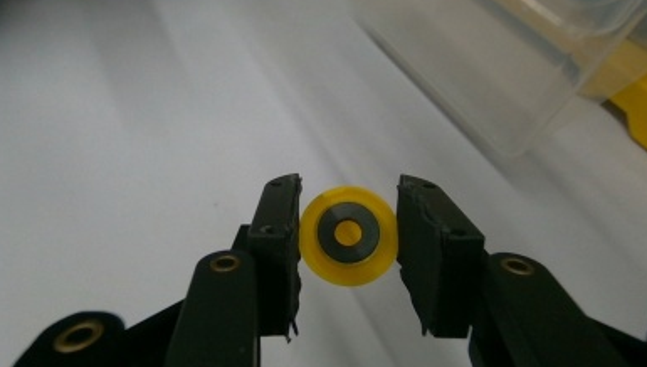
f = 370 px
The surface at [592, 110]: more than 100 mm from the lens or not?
yep
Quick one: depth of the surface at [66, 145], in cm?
18.5 cm
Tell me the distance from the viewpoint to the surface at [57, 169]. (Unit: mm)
179 mm
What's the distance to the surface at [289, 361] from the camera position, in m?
0.138 m
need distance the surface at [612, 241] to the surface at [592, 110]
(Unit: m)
0.065 m
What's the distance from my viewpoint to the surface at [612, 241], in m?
0.150 m
